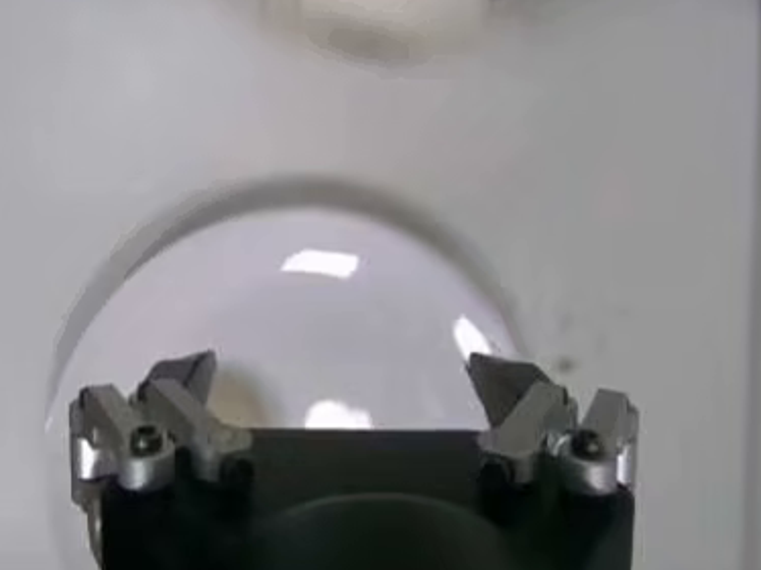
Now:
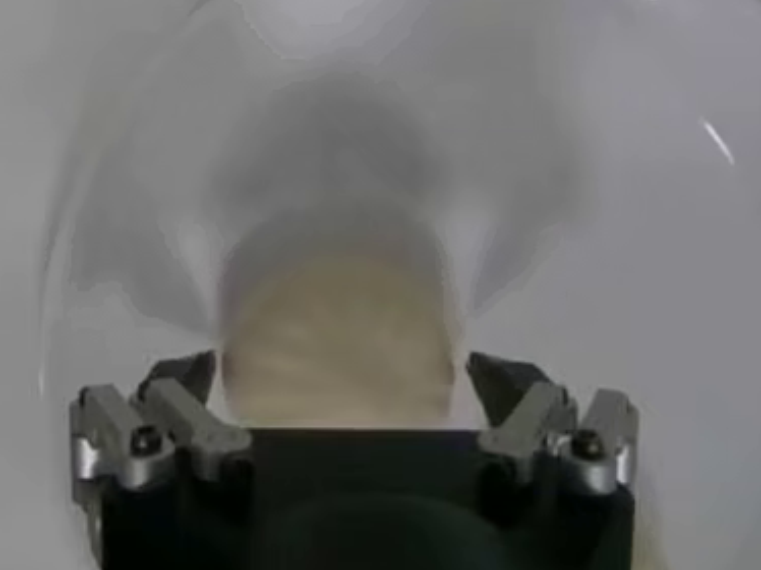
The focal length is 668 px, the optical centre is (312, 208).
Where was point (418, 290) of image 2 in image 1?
[261, 414]
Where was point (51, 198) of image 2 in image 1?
[61, 333]
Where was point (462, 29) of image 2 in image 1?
[307, 272]
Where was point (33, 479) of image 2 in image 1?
[23, 495]
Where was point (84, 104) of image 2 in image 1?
[89, 282]
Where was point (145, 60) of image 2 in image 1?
[128, 261]
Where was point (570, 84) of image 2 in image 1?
[365, 309]
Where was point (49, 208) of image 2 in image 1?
[59, 339]
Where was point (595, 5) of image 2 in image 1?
[381, 270]
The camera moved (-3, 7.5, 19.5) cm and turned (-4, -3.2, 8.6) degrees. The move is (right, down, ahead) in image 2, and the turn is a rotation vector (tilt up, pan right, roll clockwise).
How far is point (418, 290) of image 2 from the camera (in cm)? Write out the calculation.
Same point in image 1: (261, 414)
Lens distortion: small
Without the rotation = (261, 414) rotated by (4, 3.2, -8.6) degrees = (326, 366)
Disparity in x = 326 - 418 = -92 px
Pixels from centre = 326 - 312 = 14 px
Depth = (focal length × move right - pixels from centre × move ahead) / disparity = (668 × (-3) - 14 × 19.5) / (-92) = (-2004 - 273) / (-92) = -2277 / (-92) = 24.8 cm
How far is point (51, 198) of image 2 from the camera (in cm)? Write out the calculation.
Same point in image 1: (61, 333)
Lens distortion: small
Without the rotation = (61, 333) rotated by (4, 3.2, -8.6) degrees = (123, 316)
Disparity in y = 316 - 198 = 118 px
Pixels from centre = 316 - 208 = 108 px
Depth = (focal length × move down - pixels from centre × move ahead) / disparity = (668 × 7.5 - 108 × 19.5) / 118 = (5010 - 2106) / 118 = 2904 / 118 = 24.6 cm
